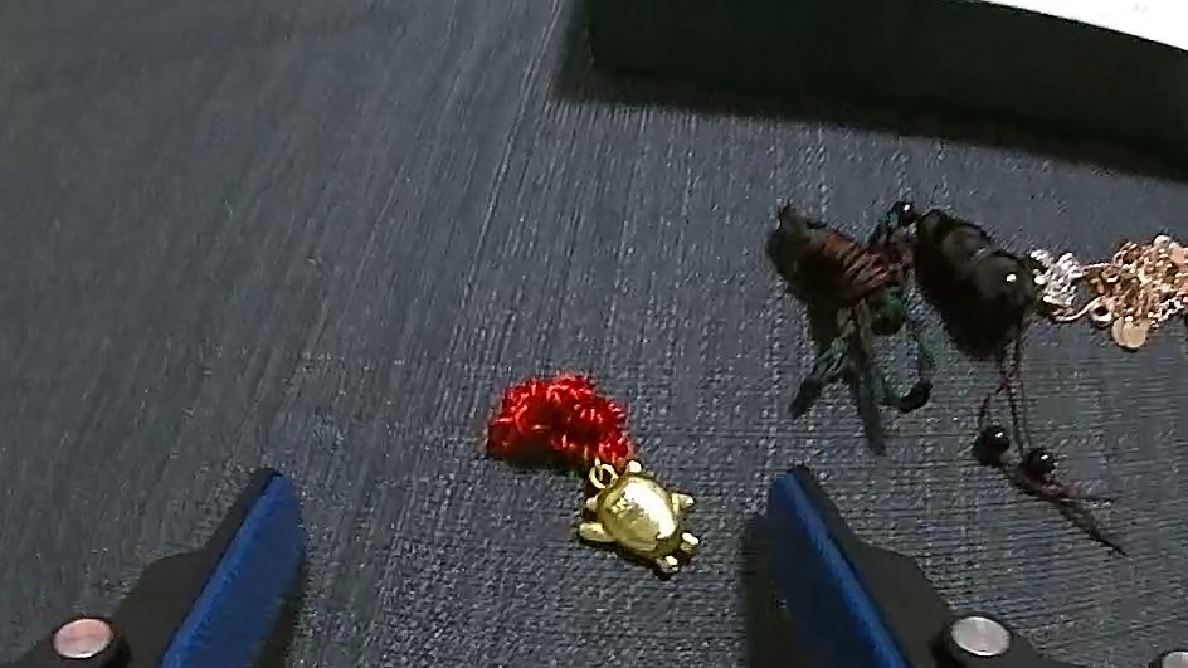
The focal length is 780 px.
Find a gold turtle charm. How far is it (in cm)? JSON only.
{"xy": [629, 513], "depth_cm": 12.0}
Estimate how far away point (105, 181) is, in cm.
18.5
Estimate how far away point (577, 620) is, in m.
0.116
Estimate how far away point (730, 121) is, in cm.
17.6
